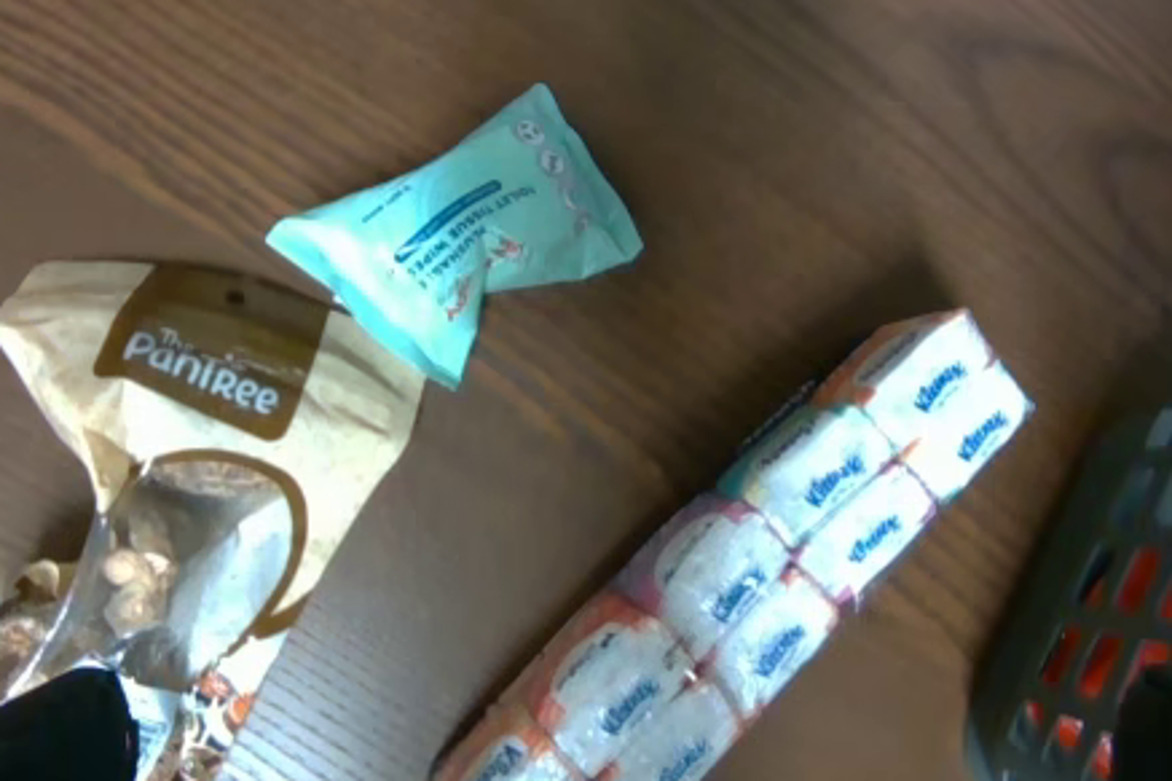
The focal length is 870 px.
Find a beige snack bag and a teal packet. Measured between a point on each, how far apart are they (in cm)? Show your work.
Beige snack bag: pixel (226, 401), depth ≈ 31.0 cm
Teal packet: pixel (500, 221), depth ≈ 32.6 cm
Gap across the image ≈ 11.8 cm
Depth gap = 32.6 - 31.0 = 1.6 cm
Total distance = sqrt(gap across the image^2 + depth gap^2) = sqrt(11.8^2 + 1.6^2) = 11.9 cm
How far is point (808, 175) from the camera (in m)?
0.393
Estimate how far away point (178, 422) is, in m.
0.301
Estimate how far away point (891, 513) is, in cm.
31.8
